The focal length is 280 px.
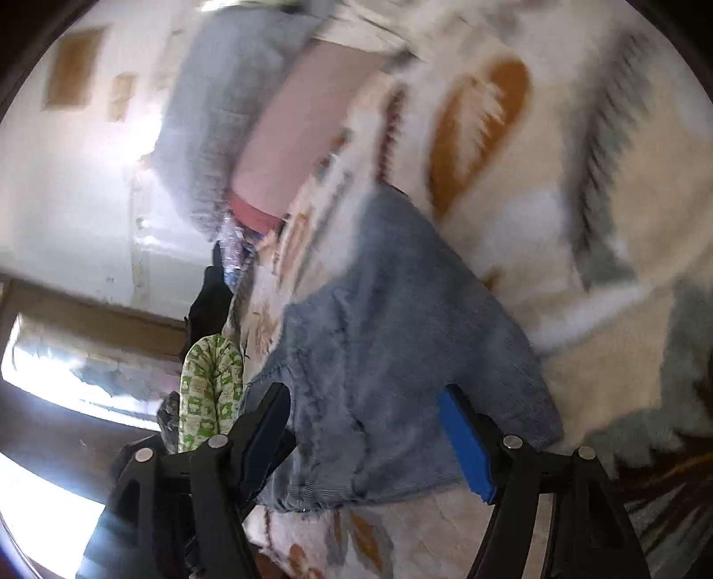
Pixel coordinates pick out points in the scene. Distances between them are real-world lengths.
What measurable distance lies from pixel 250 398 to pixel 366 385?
25.1 centimetres

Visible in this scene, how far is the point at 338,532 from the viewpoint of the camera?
178mm

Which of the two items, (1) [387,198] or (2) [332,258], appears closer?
(1) [387,198]

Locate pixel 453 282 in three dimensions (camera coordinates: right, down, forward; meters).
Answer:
(0.043, -0.015, 0.123)

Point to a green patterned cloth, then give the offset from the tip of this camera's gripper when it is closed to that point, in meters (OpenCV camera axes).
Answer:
(214, 392), offset (-0.357, 0.153, 0.448)

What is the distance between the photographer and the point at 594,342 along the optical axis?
0.252 feet

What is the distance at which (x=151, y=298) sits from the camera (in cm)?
115.0

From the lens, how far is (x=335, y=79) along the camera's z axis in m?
0.346

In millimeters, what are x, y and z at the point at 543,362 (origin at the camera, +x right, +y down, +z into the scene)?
(77, 20, 96)

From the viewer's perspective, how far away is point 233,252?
0.697 metres

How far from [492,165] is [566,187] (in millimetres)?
57

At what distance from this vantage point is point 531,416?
0.088m

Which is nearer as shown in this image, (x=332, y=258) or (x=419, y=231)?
(x=419, y=231)

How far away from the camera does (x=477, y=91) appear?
153 millimetres

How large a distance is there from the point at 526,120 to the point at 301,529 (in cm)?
41.6

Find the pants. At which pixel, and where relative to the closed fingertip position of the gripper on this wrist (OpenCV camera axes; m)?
(379, 311), offset (0.009, -0.038, 0.025)

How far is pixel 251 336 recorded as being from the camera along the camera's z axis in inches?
23.72

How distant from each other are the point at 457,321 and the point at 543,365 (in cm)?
4.4

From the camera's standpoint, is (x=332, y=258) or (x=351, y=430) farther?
(x=332, y=258)
